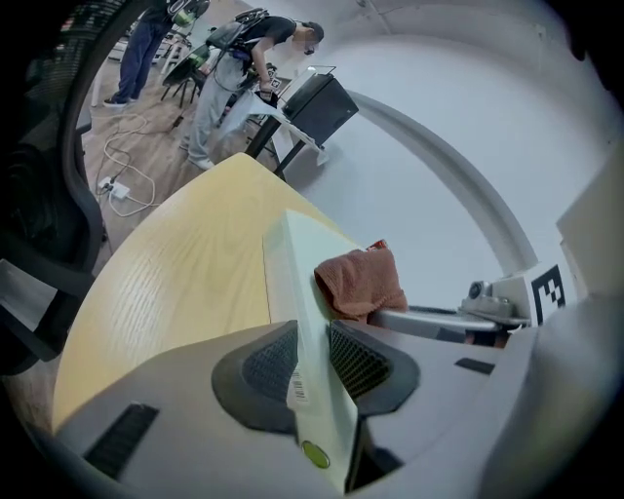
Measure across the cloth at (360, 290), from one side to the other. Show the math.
Real size: about 5.2 cm
Opposite edges: (349, 252), (368, 314)
Size in pixels = sqrt((368 - 349)^2 + (314 - 252)^2) = 65 px
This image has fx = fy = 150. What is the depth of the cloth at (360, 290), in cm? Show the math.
Depth = focal length * real size / size in pixels = 150 * 5.2 / 65 = 12.0 cm
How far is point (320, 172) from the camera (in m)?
1.55
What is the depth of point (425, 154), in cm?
85.1
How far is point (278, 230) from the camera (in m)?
0.17
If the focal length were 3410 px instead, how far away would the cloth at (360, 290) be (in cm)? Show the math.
Depth = focal length * real size / size in pixels = 3410 * 5.2 / 65 = 272.8 cm
